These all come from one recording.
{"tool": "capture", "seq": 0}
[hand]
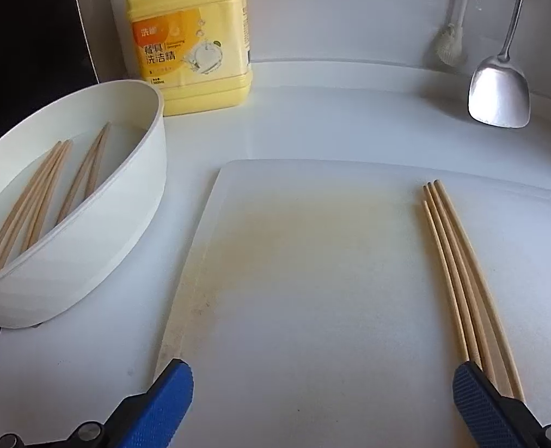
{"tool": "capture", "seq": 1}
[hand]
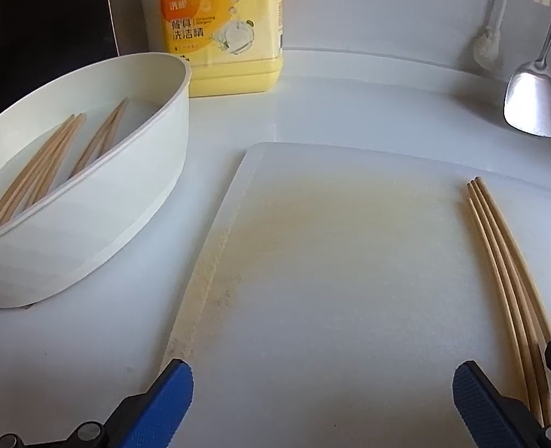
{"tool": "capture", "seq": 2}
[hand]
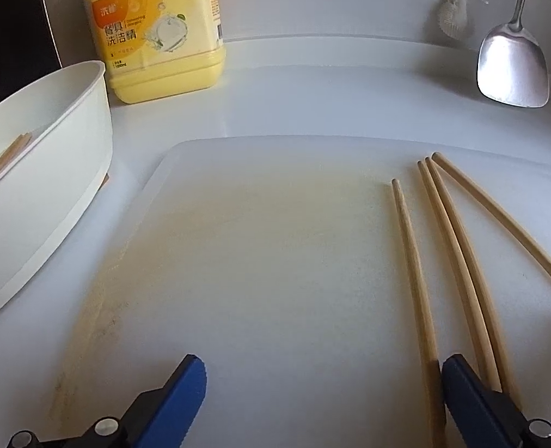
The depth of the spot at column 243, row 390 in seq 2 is 4 inches.
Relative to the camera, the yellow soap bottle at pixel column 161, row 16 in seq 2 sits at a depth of 11 inches.
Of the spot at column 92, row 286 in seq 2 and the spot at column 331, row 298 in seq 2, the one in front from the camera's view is the spot at column 331, row 298 in seq 2.
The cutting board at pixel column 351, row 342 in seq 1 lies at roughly 6 inches from the camera.
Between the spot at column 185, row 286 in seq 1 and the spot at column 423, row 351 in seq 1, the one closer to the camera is the spot at column 423, row 351 in seq 1.
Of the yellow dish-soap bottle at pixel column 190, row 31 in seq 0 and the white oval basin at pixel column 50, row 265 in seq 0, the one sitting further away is the yellow dish-soap bottle.
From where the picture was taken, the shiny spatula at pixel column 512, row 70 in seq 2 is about 11 inches away.
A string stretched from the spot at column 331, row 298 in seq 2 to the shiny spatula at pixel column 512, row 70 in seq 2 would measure 13 inches.
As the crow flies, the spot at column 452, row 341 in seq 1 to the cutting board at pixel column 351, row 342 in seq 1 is 2 inches.
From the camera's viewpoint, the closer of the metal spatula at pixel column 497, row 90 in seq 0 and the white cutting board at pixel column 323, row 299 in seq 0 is the white cutting board.
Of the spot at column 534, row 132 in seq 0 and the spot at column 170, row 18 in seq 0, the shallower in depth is the spot at column 170, row 18 in seq 0.
